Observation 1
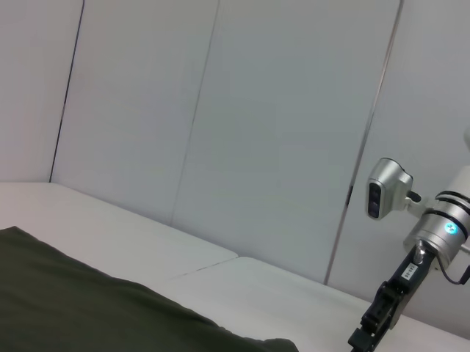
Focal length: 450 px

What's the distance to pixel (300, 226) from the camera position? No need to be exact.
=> approx. 919 millimeters
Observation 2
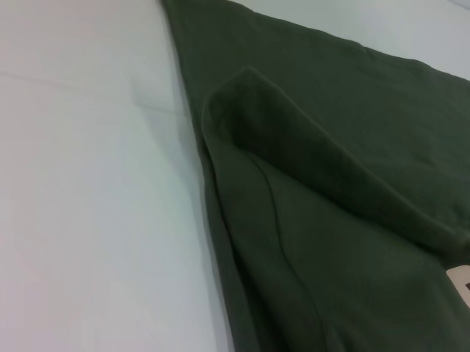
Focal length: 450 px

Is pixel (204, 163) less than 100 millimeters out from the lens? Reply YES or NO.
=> NO
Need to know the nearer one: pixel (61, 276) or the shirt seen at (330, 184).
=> pixel (61, 276)
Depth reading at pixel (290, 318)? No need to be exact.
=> approx. 215 millimeters
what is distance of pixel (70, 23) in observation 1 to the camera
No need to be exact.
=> approx. 1121 millimeters
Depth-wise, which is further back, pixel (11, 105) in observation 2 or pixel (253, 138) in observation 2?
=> pixel (253, 138) in observation 2
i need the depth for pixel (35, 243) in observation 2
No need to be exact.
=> approx. 198 millimeters
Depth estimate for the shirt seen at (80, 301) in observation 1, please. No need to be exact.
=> approx. 559 millimeters
